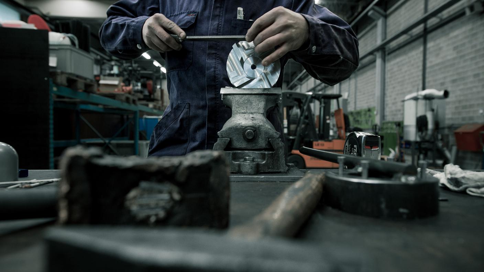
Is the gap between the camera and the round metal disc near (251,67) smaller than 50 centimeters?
No.
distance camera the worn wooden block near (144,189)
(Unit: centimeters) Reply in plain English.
The depth of the worn wooden block near (144,189) is 27.9 centimeters.
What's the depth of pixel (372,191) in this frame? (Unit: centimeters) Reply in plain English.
Pixel (372,191) appears at a camera distance of 36.2 centimeters.
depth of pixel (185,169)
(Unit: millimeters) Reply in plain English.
The distance from the camera to pixel (185,169) is 283 millimeters.
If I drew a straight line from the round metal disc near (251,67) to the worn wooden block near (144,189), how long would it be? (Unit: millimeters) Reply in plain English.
As the crow flies, the round metal disc near (251,67) to the worn wooden block near (144,189) is 441 millimeters.
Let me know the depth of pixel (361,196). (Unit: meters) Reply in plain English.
In camera coordinates, pixel (361,196) has a depth of 0.369 meters.
